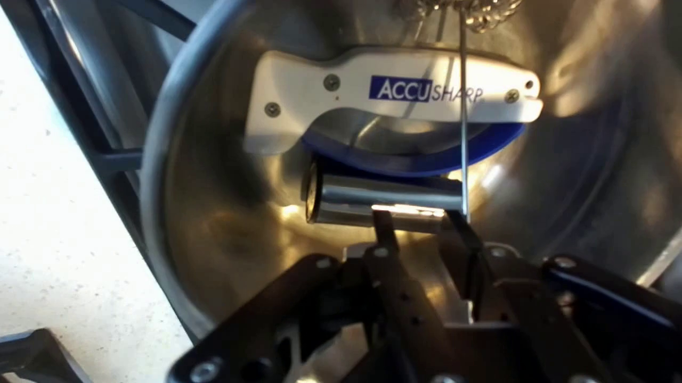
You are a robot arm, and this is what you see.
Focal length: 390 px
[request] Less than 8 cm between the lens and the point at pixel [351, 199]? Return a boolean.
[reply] False
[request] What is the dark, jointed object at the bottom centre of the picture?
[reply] a robot gripper
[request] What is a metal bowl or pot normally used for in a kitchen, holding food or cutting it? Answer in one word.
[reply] holding
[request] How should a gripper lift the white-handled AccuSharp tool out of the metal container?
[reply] grip its white handle firmly
